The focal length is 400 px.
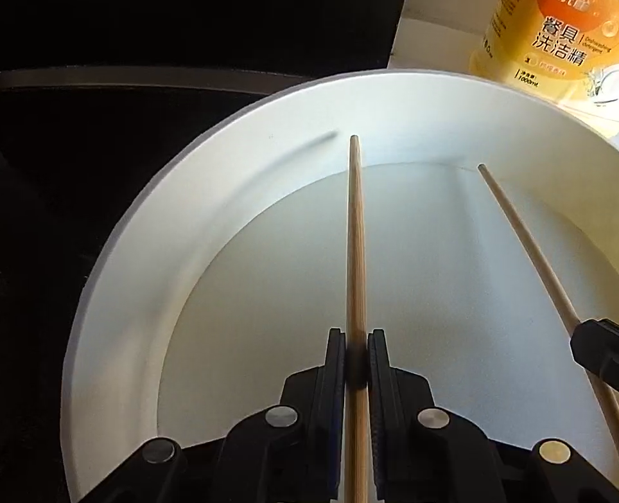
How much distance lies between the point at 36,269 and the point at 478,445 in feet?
0.572

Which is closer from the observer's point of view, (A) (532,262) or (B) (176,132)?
(A) (532,262)

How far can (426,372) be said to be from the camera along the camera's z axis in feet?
0.506

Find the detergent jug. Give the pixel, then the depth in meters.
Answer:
(600, 12), 0.151 meters

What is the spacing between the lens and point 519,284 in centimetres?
17.5

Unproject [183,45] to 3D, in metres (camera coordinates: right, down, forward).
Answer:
(-0.094, -0.145, 0.244)

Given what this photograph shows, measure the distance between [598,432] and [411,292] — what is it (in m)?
0.122

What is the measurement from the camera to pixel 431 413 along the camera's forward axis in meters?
0.076

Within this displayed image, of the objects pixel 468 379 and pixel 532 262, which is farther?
pixel 532 262

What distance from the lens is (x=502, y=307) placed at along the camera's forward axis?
0.169 metres

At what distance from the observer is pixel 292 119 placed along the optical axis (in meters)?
0.157

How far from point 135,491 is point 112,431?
6.0 centimetres

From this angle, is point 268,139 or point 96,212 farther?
point 96,212

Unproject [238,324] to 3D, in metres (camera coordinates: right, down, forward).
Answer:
(-0.030, 0.030, 0.160)

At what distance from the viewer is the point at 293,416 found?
78mm

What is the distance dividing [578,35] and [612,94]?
6.2 cm

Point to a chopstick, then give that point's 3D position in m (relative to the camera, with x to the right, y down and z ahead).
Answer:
(356,263), at (0.018, 0.004, 0.149)

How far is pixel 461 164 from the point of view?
0.666ft

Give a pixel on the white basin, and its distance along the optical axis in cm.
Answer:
[112, 301], 11.4 cm

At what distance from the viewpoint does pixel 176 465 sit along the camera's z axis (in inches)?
2.56
